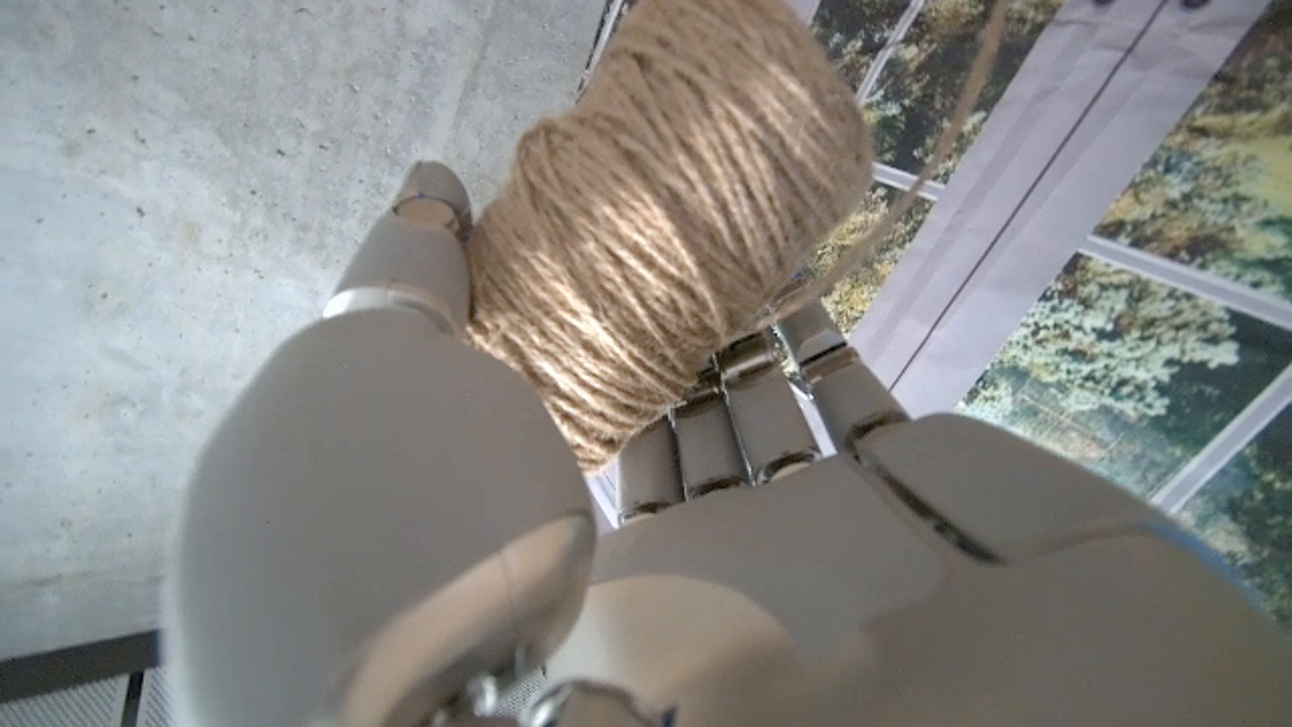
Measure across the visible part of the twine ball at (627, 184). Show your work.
Physical size ≈ 5.9 cm
Opposite edges: (549, 117), (767, 306)
Size in the image = √((767 - 549)² + (306 - 117)²) = 289 px
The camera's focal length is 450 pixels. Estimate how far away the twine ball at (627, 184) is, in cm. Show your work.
Distance from the camera = focal length × physical size / size in the image = 450 × 5.9 / 289 = 9.2 cm
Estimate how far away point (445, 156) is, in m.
0.80
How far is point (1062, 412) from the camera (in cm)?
31.0
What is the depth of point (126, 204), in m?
0.62
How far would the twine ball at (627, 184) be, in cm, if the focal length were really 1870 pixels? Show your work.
Distance from the camera = focal length × physical size / size in the image = 1870 × 5.9 / 289 = 38.2 cm
